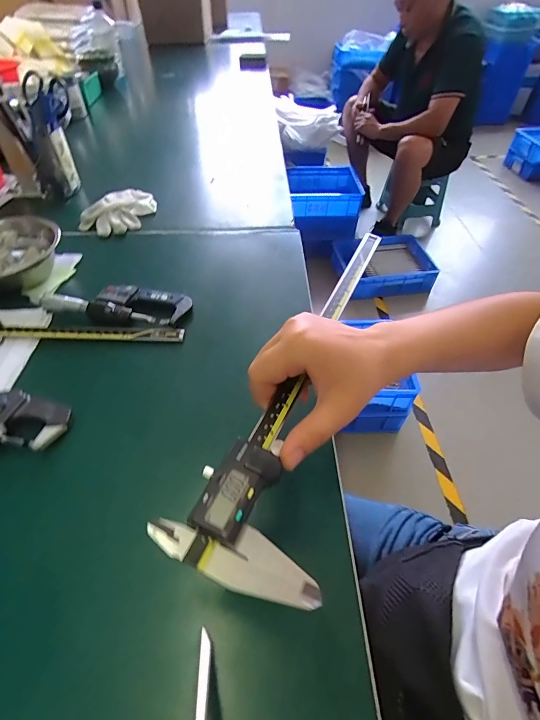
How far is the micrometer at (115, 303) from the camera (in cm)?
44.2
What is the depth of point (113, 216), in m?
0.572
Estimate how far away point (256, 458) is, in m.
0.298
